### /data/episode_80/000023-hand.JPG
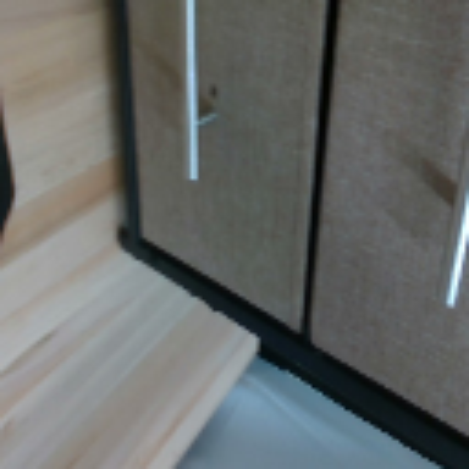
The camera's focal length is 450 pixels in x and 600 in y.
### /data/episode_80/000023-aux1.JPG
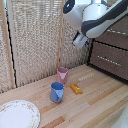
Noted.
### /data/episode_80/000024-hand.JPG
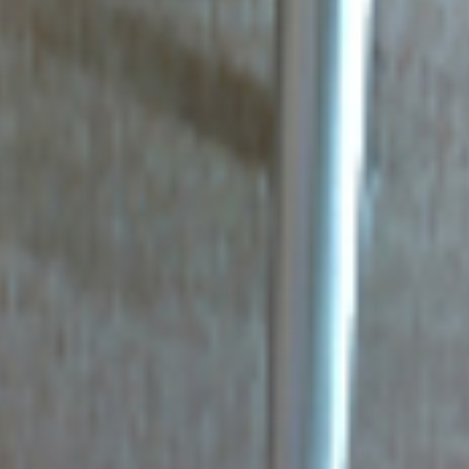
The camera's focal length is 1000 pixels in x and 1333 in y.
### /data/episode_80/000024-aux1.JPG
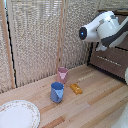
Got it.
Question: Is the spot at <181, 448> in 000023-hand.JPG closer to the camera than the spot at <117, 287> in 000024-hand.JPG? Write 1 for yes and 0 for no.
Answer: 0

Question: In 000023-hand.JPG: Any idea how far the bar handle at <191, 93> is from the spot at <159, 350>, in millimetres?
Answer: 313 millimeters.

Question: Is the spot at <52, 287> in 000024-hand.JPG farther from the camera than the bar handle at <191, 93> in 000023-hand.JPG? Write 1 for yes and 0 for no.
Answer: 0

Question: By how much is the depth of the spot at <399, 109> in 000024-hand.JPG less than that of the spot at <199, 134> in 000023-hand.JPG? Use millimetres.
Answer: 263 millimeters.

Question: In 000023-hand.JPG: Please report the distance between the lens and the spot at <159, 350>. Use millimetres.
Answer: 613 millimeters.

